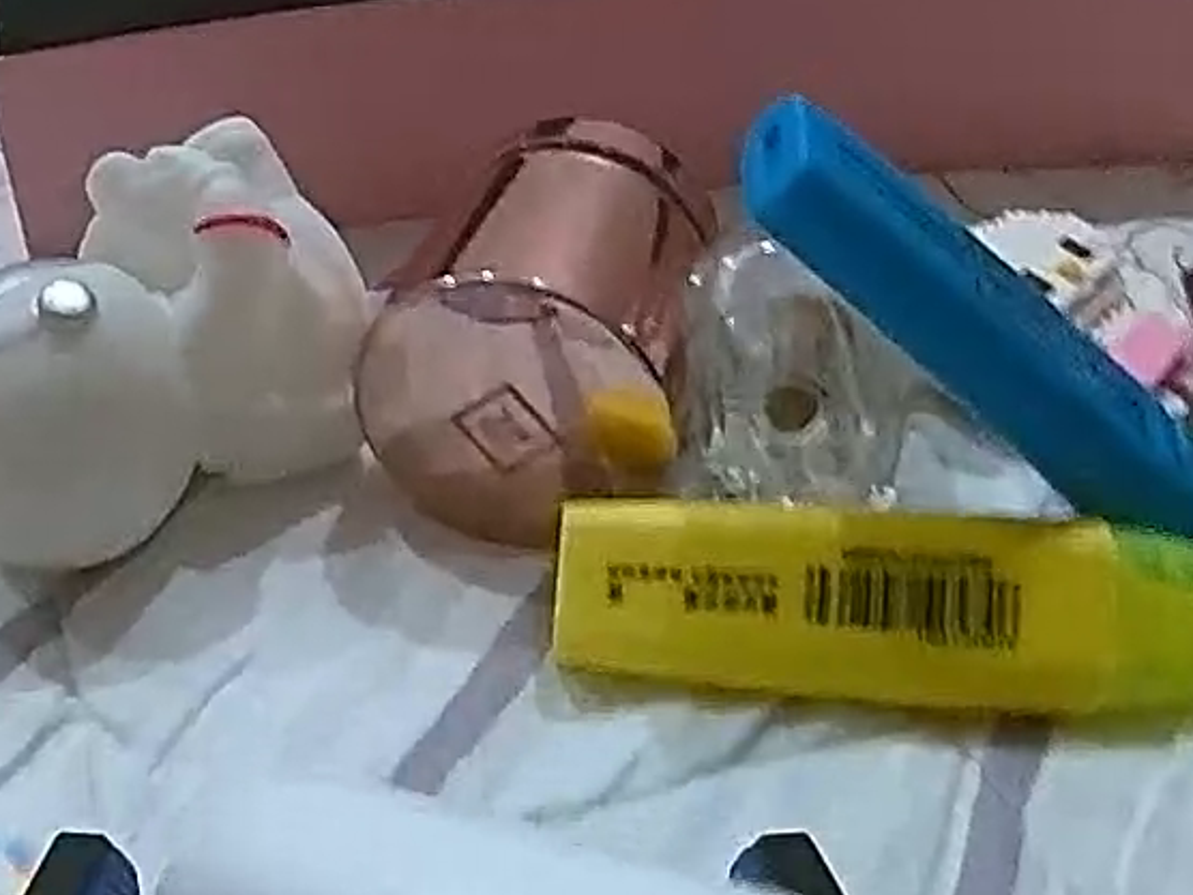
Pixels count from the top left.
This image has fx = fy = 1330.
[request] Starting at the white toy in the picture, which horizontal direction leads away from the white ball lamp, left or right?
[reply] Right
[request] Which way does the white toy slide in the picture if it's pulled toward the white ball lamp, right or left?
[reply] Left
